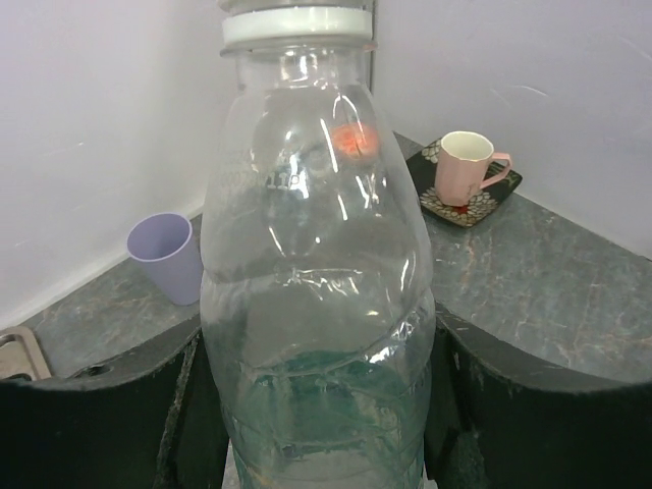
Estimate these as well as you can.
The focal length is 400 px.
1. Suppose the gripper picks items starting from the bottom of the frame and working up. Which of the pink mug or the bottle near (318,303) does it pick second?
the pink mug
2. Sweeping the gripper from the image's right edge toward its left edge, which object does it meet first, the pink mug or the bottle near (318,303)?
the pink mug
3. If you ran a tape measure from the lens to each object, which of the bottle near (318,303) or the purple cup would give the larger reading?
the purple cup
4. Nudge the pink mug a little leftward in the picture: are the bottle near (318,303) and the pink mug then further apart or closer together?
closer together
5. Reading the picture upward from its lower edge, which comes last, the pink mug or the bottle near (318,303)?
the pink mug
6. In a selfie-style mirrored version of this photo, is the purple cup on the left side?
no
